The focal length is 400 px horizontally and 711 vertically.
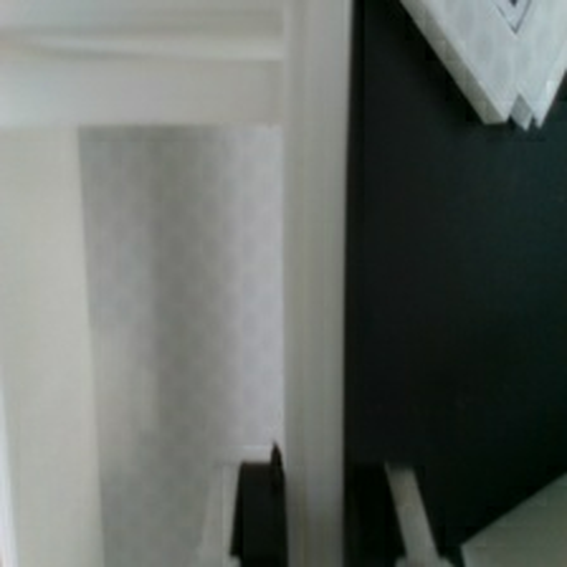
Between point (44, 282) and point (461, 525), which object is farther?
point (461, 525)

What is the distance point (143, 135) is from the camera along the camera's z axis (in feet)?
0.39

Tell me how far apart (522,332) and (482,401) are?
0.061 ft

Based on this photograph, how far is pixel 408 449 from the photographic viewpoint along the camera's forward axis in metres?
0.14

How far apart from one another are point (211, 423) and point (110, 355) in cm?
3.5

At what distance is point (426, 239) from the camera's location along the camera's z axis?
0.13 m

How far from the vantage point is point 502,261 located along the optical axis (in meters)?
0.13

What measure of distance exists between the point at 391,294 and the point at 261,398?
4.7 centimetres

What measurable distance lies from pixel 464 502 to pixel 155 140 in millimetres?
124

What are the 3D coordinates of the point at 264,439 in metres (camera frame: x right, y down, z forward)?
(-0.007, 0.029, 0.129)

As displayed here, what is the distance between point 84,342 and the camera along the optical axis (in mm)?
128

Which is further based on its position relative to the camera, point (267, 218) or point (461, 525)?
point (461, 525)

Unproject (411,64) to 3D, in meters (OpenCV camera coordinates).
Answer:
(0.038, -0.037, 0.124)

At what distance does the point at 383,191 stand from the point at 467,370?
46 millimetres

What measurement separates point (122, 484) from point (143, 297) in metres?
0.04

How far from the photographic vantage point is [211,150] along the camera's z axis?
0.12 metres

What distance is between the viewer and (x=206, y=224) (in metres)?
0.12

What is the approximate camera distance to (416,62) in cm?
12.4

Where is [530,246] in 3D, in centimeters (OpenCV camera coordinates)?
(8.0, -0.6, 13.3)

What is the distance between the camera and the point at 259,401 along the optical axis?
128 millimetres
